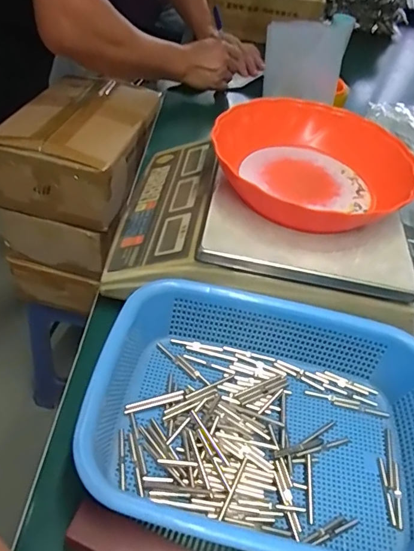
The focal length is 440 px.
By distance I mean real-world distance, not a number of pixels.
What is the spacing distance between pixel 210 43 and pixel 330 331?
62.5 cm

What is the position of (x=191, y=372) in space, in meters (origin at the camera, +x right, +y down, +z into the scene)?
(-0.016, 0.095, 0.433)

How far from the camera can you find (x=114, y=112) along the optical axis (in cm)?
71.9

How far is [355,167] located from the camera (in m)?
0.511

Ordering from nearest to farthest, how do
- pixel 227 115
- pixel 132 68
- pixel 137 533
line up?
pixel 137 533 → pixel 227 115 → pixel 132 68

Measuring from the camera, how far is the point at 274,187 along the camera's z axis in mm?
473

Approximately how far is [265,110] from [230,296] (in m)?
0.233

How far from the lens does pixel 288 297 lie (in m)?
0.422

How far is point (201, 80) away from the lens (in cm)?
81.1

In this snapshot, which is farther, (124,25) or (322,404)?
(124,25)

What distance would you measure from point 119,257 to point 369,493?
31.9cm

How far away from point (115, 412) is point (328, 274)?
0.743ft

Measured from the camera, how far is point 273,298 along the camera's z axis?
422 millimetres

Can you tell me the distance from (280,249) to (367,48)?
42.59 inches

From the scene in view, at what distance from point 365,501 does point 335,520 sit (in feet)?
0.108

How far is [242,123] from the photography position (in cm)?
49.2

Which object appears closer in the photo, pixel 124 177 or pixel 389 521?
pixel 389 521

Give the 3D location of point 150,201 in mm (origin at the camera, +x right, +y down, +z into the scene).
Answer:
(-69, -90, 526)

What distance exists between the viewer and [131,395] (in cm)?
40.2

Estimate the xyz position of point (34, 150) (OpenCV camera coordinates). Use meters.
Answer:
(-0.245, -0.179, 0.613)

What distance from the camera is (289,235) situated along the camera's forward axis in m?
0.430

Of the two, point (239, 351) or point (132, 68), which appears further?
point (132, 68)

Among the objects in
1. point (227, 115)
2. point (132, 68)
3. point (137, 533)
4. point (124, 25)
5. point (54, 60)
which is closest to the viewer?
point (137, 533)
